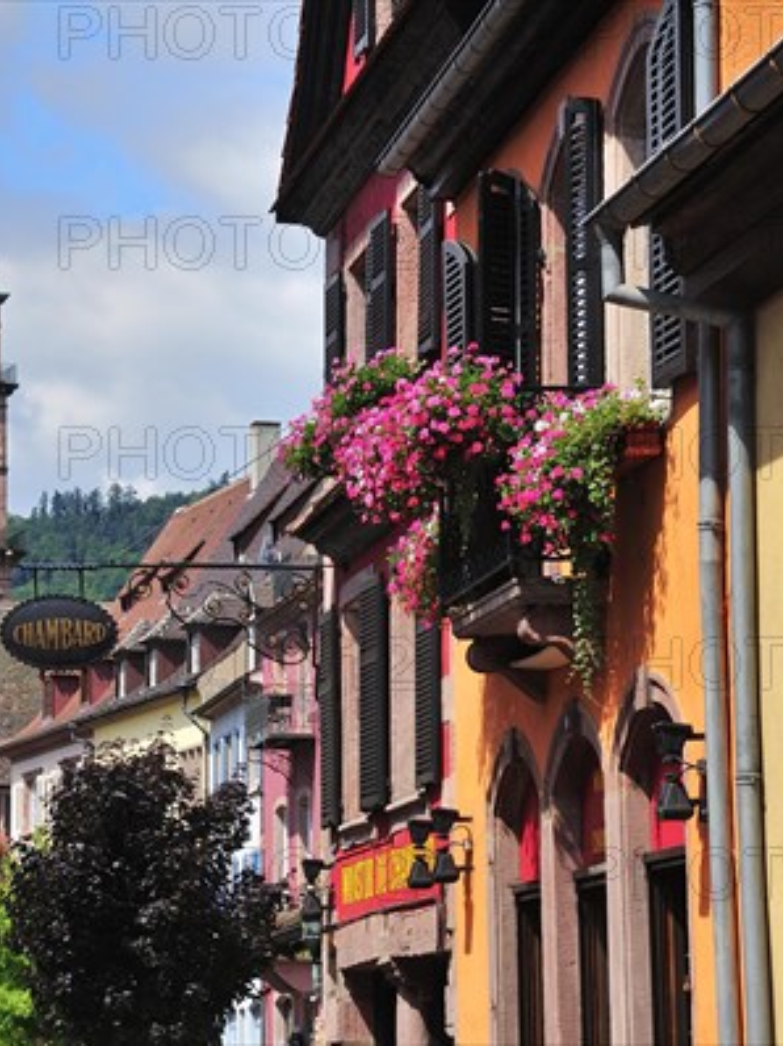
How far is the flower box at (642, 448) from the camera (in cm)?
1740.6
